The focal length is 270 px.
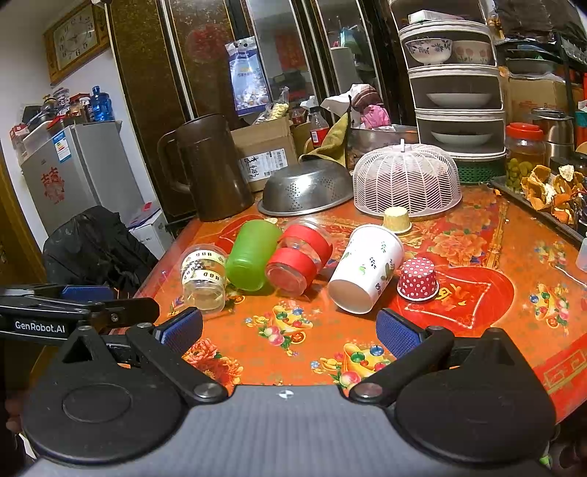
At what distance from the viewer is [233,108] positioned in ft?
3.561

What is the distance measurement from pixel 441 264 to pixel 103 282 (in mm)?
1197

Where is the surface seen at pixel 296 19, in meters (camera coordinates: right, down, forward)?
(0.031, -1.021, 0.928)

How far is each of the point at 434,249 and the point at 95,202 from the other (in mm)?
1506

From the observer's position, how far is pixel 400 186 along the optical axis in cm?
41.7

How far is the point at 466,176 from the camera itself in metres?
0.496

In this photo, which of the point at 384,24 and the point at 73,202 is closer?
the point at 384,24

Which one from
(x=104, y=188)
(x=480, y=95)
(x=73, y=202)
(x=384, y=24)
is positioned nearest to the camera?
(x=480, y=95)

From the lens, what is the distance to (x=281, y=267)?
0.311 meters

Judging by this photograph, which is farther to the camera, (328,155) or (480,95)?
(328,155)

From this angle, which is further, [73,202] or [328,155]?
[73,202]

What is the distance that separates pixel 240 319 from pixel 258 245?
0.319 feet

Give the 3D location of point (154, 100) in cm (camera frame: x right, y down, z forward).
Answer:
(-64.2, -68.6, 105.4)

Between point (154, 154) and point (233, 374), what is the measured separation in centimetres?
124.4

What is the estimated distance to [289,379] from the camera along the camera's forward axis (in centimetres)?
23.2

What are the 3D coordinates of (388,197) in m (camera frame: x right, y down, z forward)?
(0.165, -0.080, 0.434)

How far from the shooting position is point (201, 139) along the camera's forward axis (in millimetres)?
590

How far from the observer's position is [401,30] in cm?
44.0

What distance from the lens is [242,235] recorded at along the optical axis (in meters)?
0.379

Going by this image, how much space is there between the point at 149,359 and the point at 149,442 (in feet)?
0.109

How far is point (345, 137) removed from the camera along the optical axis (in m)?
0.711

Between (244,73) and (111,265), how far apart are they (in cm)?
101.0

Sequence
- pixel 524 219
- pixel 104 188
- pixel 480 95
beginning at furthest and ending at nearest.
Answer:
pixel 104 188 > pixel 480 95 > pixel 524 219
